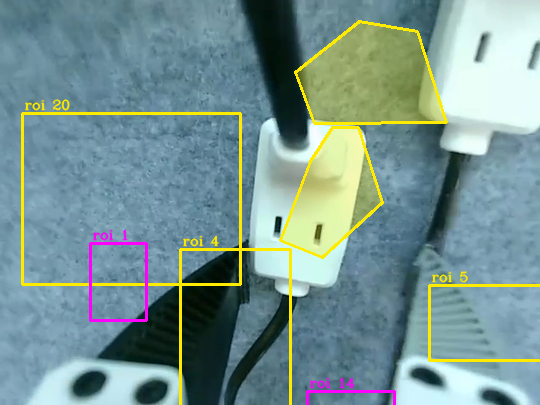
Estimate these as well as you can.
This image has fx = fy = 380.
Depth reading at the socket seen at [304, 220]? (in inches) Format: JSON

{"estimate_in": 4.3}

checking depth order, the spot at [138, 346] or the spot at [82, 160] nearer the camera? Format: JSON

{"estimate": "spot at [138, 346]"}

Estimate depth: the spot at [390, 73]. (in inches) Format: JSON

{"estimate_in": 4.4}

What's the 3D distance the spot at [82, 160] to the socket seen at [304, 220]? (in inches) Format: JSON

{"estimate_in": 3.3}

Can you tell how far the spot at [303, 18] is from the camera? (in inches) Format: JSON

{"estimate_in": 4.4}

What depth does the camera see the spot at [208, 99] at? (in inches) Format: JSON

{"estimate_in": 4.9}

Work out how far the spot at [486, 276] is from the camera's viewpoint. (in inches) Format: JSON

{"estimate_in": 4.8}

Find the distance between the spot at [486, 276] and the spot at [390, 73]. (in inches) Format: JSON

{"estimate_in": 2.8}

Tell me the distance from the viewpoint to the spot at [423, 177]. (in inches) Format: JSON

{"estimate_in": 4.6}

